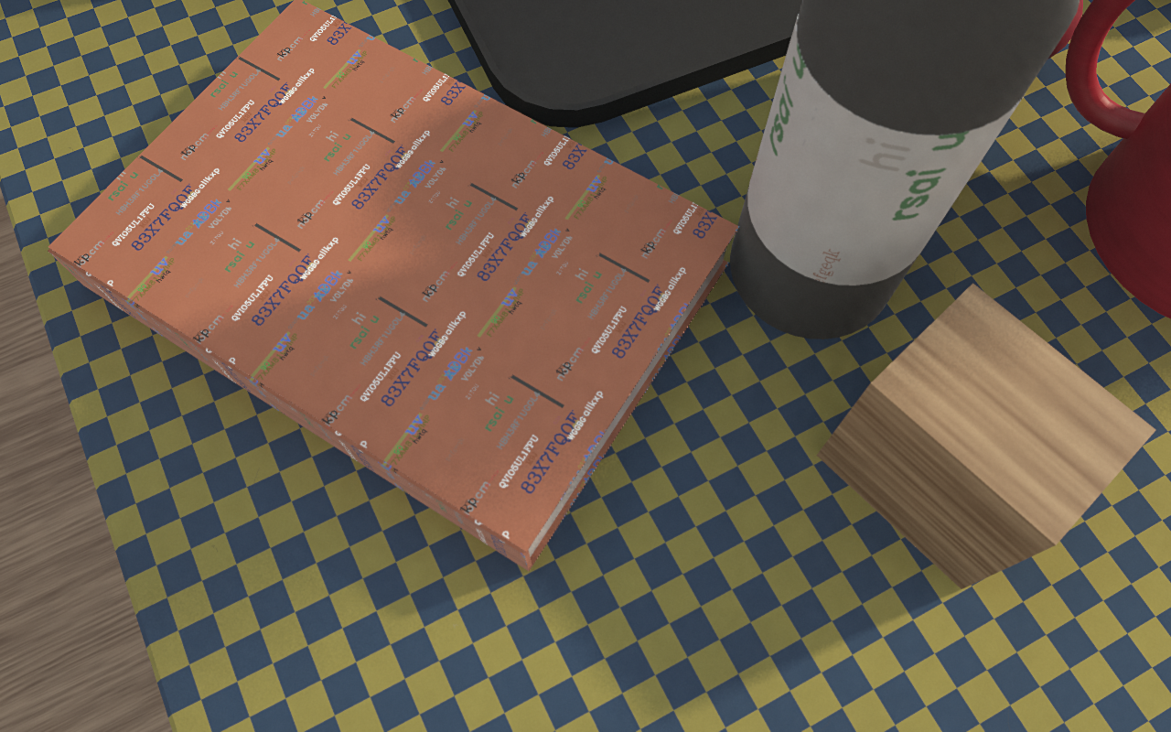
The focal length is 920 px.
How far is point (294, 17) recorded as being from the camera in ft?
1.16

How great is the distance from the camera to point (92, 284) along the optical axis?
0.32 m

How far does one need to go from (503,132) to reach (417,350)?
90mm

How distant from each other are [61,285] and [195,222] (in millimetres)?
63

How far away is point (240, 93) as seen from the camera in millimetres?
338

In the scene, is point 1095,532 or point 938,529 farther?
point 1095,532

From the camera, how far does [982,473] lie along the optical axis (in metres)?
0.24

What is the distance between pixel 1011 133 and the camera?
363mm

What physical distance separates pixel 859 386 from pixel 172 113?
0.28m

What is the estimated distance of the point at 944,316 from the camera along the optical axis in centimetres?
26.0

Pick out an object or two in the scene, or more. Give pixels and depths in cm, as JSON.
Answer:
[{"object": "book", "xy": [405, 271], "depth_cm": 30.8}]

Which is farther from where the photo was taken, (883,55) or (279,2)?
(279,2)

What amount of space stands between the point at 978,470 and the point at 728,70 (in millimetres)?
200

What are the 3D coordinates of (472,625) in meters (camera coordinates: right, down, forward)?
(-0.035, 0.081, 0.287)

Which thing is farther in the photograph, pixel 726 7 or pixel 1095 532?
pixel 726 7

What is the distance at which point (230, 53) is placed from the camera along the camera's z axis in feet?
1.24

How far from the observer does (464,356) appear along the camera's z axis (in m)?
0.30

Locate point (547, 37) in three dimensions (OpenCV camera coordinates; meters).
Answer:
(-0.016, -0.134, 0.378)
